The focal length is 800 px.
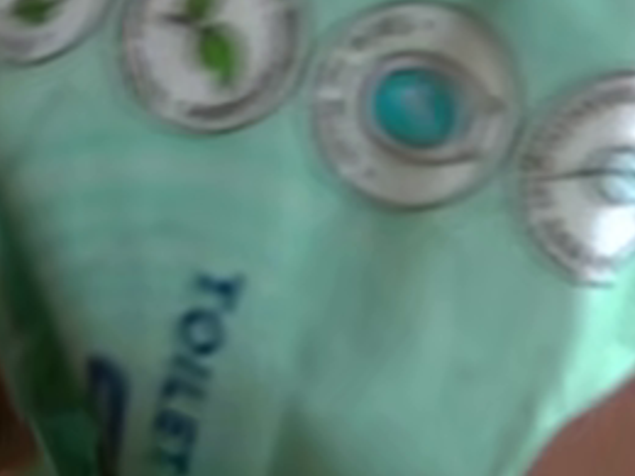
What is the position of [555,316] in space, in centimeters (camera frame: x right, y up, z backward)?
(2.2, -0.7, -7.7)

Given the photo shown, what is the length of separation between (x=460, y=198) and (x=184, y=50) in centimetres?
2.9

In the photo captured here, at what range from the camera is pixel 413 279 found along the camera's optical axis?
0.076m

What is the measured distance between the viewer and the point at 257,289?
0.247 feet

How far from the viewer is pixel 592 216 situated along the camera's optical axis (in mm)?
76

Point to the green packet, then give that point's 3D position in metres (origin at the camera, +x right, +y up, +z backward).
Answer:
(426, 223), at (0.010, 0.001, -0.076)

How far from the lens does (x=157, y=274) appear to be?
0.246 feet

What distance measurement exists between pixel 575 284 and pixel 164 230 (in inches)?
1.54

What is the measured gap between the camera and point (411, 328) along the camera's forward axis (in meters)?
0.076

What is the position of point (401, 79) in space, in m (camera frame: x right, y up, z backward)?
(0.008, 0.015, -0.074)

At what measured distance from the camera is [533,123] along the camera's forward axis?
0.076 metres

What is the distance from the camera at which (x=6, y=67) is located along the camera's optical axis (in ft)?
0.245

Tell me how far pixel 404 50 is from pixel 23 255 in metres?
0.042

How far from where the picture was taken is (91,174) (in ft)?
0.246
